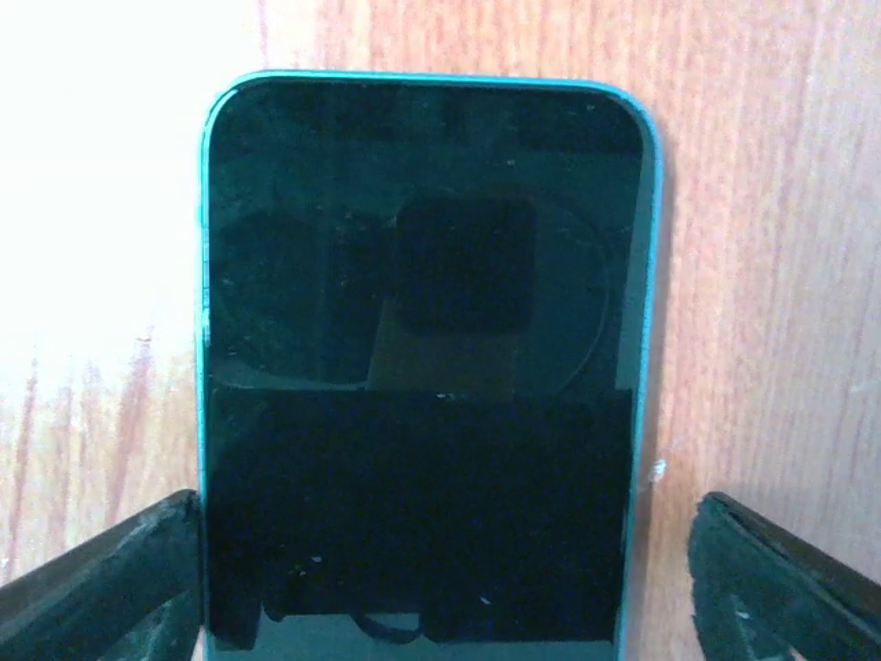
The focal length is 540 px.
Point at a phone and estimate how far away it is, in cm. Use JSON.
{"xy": [430, 247], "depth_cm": 8.5}
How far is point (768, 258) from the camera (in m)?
0.089
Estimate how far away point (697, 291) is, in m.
0.090
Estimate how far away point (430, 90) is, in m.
0.081
